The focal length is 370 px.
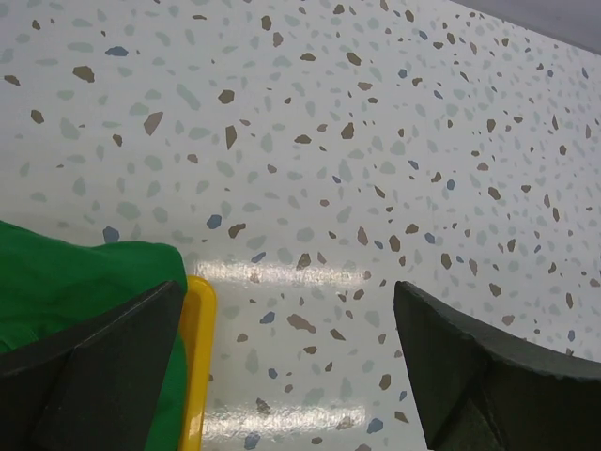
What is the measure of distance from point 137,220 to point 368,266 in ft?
0.759

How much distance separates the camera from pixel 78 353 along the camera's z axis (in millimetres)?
79

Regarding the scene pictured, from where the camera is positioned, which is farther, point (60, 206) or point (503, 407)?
point (60, 206)

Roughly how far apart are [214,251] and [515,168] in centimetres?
42.3

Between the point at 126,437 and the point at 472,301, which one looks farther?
the point at 472,301

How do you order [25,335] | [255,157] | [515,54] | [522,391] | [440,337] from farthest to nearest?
[515,54] → [255,157] → [25,335] → [440,337] → [522,391]

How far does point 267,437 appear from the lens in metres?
0.318

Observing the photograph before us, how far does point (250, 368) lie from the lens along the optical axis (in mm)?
327

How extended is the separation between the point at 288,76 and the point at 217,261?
0.734 ft

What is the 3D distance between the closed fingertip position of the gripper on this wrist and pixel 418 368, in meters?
0.058

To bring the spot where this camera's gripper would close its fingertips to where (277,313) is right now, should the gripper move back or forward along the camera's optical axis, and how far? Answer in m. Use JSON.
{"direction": "forward", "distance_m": 0.198}

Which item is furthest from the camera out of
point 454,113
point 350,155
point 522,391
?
point 454,113

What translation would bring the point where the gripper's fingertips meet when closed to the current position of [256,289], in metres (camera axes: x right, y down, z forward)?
(-0.039, 0.033, 0.197)

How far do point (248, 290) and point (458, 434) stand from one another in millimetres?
270

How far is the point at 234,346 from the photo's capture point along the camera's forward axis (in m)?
0.327

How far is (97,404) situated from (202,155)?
29.8 cm

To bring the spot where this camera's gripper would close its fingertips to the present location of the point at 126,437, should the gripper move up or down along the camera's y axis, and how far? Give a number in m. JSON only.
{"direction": "down", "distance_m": 0.034}

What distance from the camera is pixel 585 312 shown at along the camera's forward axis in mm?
489

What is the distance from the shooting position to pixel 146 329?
0.113 meters

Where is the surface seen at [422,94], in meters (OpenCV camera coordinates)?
(0.151, -0.175, 0.476)

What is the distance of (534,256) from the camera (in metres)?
0.480

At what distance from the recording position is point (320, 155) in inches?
15.84

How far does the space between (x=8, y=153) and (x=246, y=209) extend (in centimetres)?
20.2

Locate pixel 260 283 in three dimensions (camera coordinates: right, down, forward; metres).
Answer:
(-0.044, 0.052, 0.348)

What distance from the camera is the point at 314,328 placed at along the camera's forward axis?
355 millimetres

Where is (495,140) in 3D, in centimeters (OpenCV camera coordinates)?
(26.2, -12.2, 50.5)

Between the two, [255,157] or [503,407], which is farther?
[255,157]
